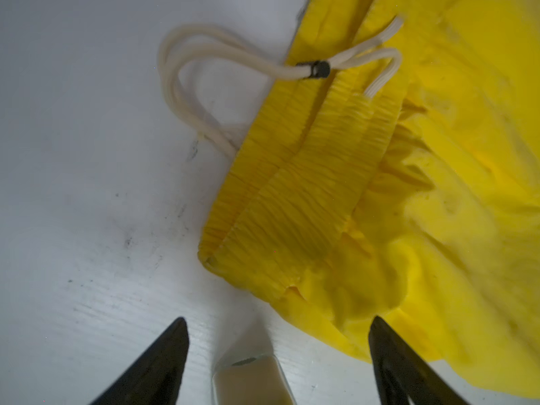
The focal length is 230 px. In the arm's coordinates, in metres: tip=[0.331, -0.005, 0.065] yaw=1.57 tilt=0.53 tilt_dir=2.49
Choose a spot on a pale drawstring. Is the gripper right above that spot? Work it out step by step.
Pale drawstring: pixel (230, 49)
Going straight down, the gripper lands at: (258, 300)
Offset right in the picture ≈ -0.008 m
Offset up in the picture ≈ 0.130 m
Picture right, in the arm's axes = (cos(yaw), sin(yaw)) = (cos(1.57), sin(1.57)) = (0.001, 1.000)
Picture up, in the arm's axes = (-sin(yaw), cos(yaw)) = (-1.000, 0.001)
Move = offset right × picture right + offset up × picture up = -0.008 × (0.001, 1.000) + 0.130 × (-1.000, 0.001) = (-0.130, -0.008) m
Target = tip + move = (0.331, -0.005) + (-0.130, -0.008) = (0.201, -0.013) m
Distance to move = √((-0.130)² + (-0.008)²) = 0.130 m
Lined up (within 0.02 m)? 0.130 ≥ 0.02, so no
